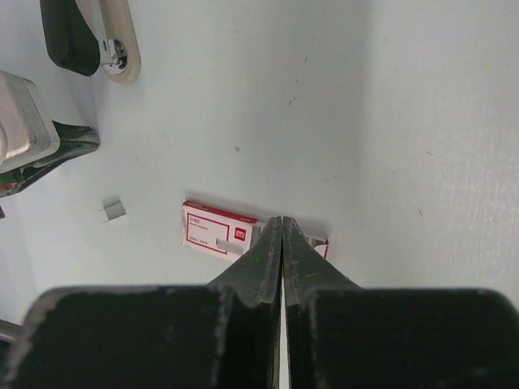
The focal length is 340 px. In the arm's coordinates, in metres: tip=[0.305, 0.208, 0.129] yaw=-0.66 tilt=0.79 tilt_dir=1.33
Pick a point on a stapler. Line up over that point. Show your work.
Stapler: pixel (89, 29)
Going straight down, the gripper lands at: (340, 183)
Gap right in the picture ≈ -0.176 m
Gap up in the picture ≈ 0.113 m
Picture right, in the arm's axes = (cos(yaw), sin(yaw)) = (cos(-0.66), sin(-0.66)) = (0.790, -0.613)
Picture up, in the arm's axes = (-sin(yaw), cos(yaw)) = (0.613, 0.790)
Move = gap right * picture right + gap up * picture up = -0.176 * (0.790, -0.613) + 0.113 * (0.613, 0.790) = (-0.070, 0.197) m
Target = tip + move = (0.305, 0.208) + (-0.070, 0.197) = (0.235, 0.405) m
Distance to move = sqrt((-0.070)^2 + 0.197^2) = 0.209 m
Lined up before the move (within 0.02 m)? 0.209 >= 0.02, so no
